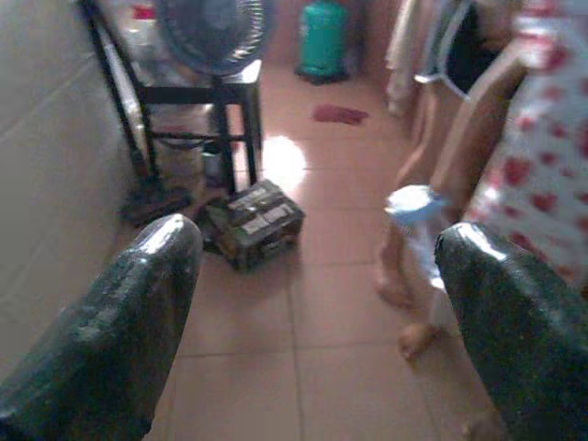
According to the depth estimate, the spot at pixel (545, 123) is 43.8 centimeters from the camera.
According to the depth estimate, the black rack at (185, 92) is 111.1 centimeters from the camera.
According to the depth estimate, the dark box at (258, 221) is 101.9 centimeters from the camera.
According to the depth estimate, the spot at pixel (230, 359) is 86.5 centimeters from the camera.
